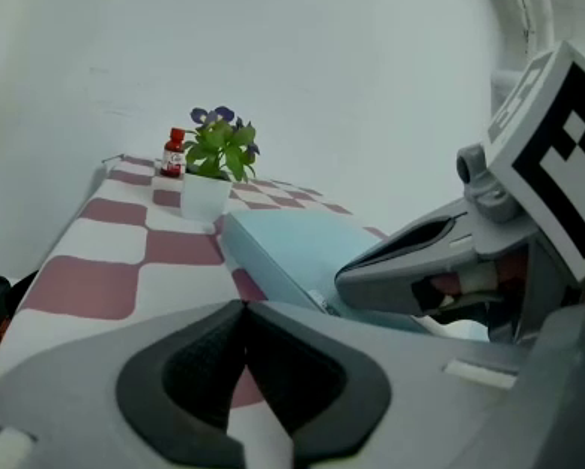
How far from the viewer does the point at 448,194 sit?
5.279 feet

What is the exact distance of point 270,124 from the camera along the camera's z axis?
2.048 feet

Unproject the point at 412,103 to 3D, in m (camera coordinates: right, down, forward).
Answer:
(0.592, -0.583, 0.925)

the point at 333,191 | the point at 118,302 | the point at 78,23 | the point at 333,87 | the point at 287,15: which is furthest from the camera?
the point at 333,191

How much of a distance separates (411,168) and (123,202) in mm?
1274

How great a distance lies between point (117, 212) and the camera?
9.06 inches

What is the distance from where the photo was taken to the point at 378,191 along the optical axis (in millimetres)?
1066

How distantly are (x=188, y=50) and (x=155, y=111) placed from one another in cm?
18.2

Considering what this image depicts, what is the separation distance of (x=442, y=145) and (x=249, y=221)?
4.864 feet

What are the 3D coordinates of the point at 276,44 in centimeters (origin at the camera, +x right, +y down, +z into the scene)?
(-2.1, -53.7, 50.6)

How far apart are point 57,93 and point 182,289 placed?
586 mm

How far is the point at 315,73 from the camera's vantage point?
61.4 cm

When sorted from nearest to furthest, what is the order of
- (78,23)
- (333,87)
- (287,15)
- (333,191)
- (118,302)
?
(118,302), (78,23), (287,15), (333,87), (333,191)

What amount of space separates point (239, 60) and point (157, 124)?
0.936ft

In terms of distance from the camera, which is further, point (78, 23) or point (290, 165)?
point (290, 165)

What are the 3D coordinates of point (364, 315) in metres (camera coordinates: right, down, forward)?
(0.057, 0.064, 0.177)

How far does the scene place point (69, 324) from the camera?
101 millimetres

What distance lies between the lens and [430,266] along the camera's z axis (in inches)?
4.64

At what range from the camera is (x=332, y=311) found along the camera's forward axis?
0.172 m

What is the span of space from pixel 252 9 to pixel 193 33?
0.186m

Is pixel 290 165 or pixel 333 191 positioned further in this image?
pixel 333 191

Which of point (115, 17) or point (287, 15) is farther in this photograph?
point (287, 15)

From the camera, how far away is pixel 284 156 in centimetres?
70.2
